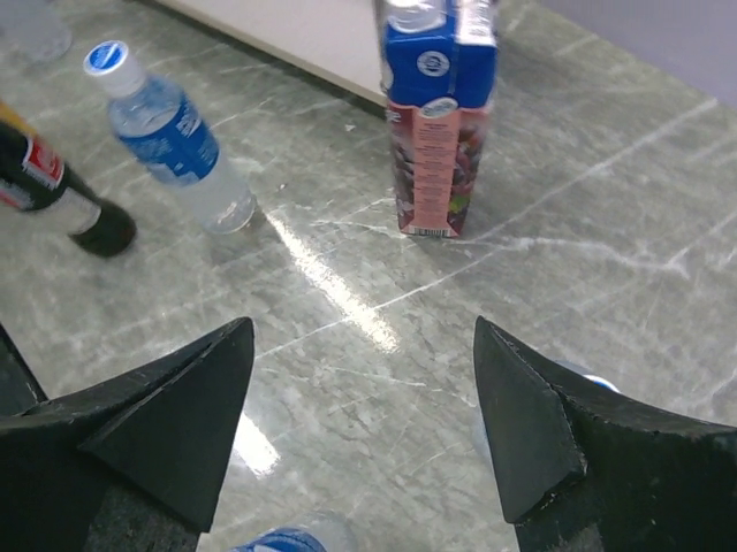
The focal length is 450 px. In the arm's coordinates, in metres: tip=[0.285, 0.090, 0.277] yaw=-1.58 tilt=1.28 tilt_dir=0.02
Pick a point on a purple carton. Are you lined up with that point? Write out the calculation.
Purple carton: pixel (438, 120)
Spot straight below the gripper: (401, 413)
Gap right in the image ≈ 0.035 m
Gap up in the image ≈ 0.167 m
Image right, in the arm's axes = (cos(yaw), sin(yaw)) = (cos(-1.58), sin(-1.58)) = (-0.009, -1.000)
Image up, in the arm's axes = (-sin(yaw), cos(yaw)) = (1.000, -0.009)
Move = gap right × image right + gap up × image up = 0.035 × (-0.009, -1.000) + 0.167 × (1.000, -0.009) = (0.167, -0.037) m
Target = tip + move = (0.285, 0.090) + (0.167, -0.037) = (0.452, 0.053) m
Length of the move = √(0.167² + (-0.037)²) = 0.171 m
Lined up (within 0.02 m)? 0.171 ≥ 0.02, so no
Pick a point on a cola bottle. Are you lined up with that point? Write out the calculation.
Cola bottle: pixel (59, 190)
Spot straight below the gripper: (401, 413)
Gap right in the image ≈ -0.290 m
Gap up in the image ≈ 0.175 m
Image right, in the arm's axes = (cos(yaw), sin(yaw)) = (cos(-1.58), sin(-1.58)) = (-0.009, -1.000)
Image up, in the arm's axes = (-sin(yaw), cos(yaw)) = (1.000, -0.009)
Move = gap right × image right + gap up × image up = -0.290 × (-0.009, -1.000) + 0.175 × (1.000, -0.009) = (0.178, 0.288) m
Target = tip + move = (0.285, 0.090) + (0.178, 0.288) = (0.463, 0.378) m
Length of the move = √(0.178² + 0.288²) = 0.339 m
Lined up (within 0.02 m)? 0.339 ≥ 0.02, so no
